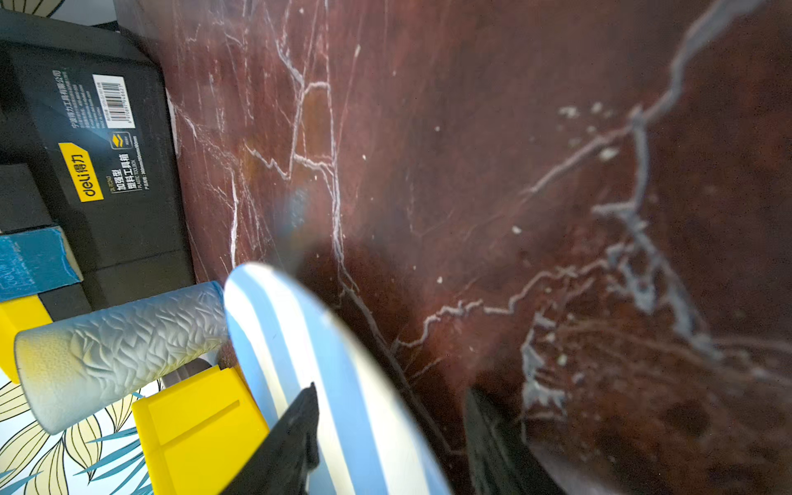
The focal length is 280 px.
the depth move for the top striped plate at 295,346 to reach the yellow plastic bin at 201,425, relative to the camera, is farther
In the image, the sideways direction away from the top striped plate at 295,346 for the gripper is right.
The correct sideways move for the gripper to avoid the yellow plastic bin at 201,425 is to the right.
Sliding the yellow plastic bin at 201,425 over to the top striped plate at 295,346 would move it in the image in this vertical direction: up.
